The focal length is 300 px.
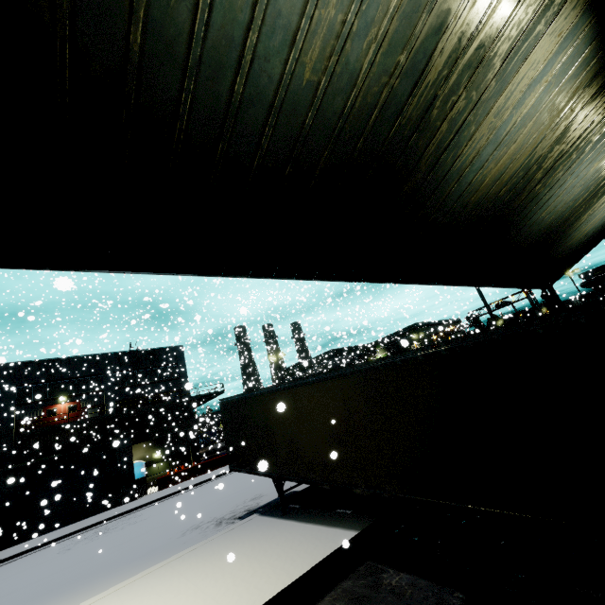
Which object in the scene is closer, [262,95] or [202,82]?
[202,82]

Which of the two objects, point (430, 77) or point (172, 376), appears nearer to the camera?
point (430, 77)

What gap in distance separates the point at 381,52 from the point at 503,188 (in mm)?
5154

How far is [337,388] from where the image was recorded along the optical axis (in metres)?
7.52

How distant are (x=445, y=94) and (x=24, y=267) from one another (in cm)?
600

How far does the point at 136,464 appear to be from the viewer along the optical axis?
1201 inches

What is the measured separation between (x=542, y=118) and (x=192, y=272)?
7277 mm

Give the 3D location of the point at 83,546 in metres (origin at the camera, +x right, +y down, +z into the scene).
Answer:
(-10.90, 12.17, 15.07)

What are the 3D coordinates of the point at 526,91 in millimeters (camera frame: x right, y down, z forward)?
(3866, -3653, 5230)

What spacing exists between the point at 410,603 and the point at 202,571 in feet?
16.6

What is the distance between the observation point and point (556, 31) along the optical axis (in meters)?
4.65

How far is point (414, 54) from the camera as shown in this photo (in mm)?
3818

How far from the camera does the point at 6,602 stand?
409 inches

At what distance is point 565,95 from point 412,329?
74.6 m

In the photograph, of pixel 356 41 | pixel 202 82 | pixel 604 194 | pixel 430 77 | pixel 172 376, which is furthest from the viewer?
pixel 172 376

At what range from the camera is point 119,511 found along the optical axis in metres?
20.8

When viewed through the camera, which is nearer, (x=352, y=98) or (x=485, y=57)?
(x=352, y=98)

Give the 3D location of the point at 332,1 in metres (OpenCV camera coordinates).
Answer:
(0.30, -3.02, 3.03)

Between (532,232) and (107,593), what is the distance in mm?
16043

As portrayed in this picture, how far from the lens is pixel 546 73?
5172mm

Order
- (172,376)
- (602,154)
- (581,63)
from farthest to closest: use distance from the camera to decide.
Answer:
(172,376) > (602,154) > (581,63)

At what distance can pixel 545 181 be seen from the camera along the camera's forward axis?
25.9ft

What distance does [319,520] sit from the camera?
333 inches
